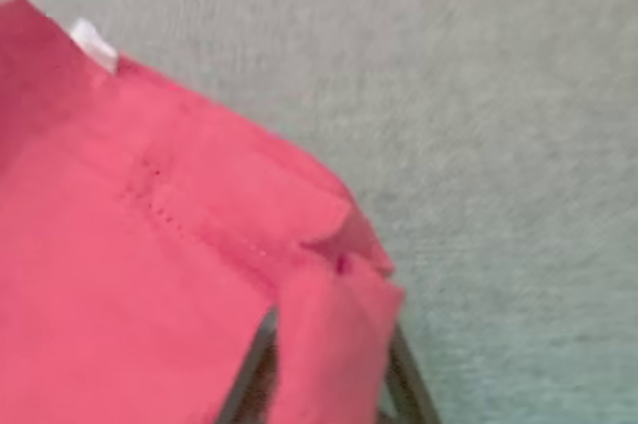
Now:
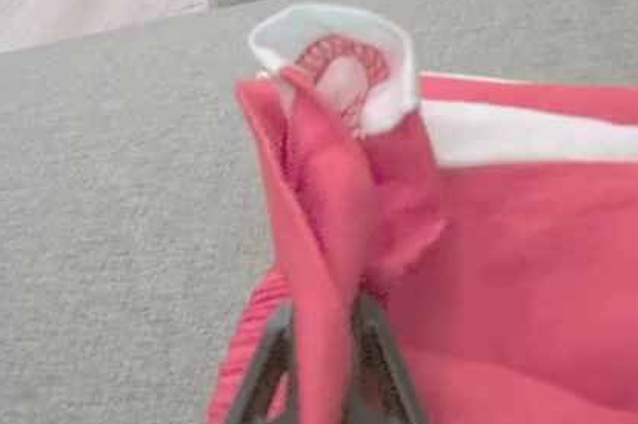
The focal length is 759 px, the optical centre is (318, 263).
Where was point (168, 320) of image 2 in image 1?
out of view
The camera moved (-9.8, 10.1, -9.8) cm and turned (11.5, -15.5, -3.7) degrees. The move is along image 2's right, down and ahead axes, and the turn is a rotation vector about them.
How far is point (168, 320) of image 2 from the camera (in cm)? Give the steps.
Match in image 1: out of view, so can't triangulate
Depth by eye ≈ 20.6 cm
